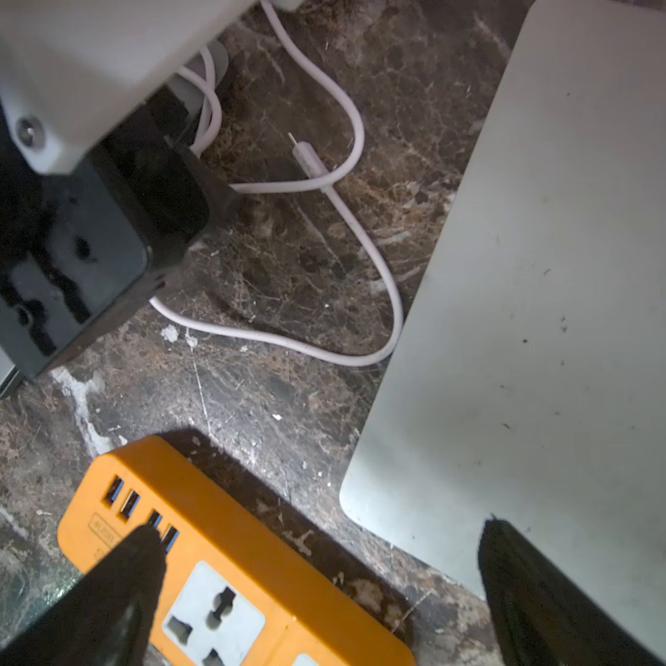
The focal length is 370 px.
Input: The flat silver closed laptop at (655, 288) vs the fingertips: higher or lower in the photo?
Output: Higher
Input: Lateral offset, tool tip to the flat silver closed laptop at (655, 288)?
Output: Right by 11.8 cm
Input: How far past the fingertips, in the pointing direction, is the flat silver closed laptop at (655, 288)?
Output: 6.3 cm
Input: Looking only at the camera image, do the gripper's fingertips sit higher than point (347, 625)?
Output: Yes
